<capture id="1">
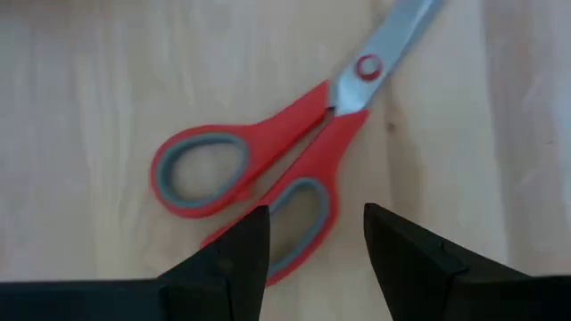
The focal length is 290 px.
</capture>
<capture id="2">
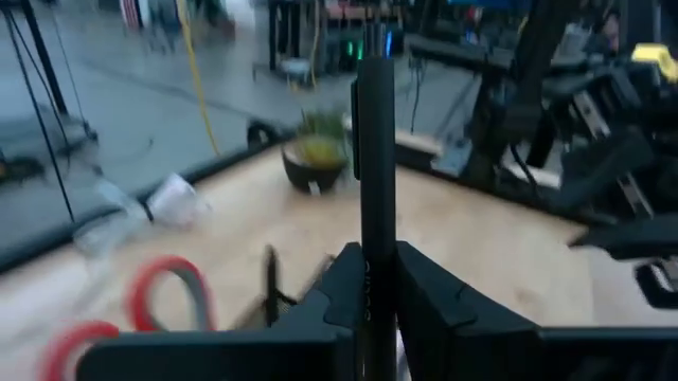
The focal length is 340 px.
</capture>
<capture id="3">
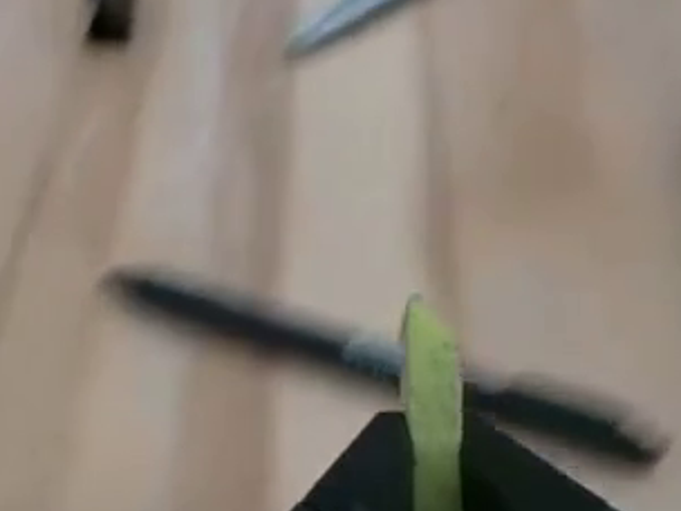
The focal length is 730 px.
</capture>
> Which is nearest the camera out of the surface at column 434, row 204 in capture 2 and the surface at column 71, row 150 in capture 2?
The surface at column 434, row 204 in capture 2
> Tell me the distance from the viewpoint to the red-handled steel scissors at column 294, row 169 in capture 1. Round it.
5in
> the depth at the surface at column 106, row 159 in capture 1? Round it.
5in
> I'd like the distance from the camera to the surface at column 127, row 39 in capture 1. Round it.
5in
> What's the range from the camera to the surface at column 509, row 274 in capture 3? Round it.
8in
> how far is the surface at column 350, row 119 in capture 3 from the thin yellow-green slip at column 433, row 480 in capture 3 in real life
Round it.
6in
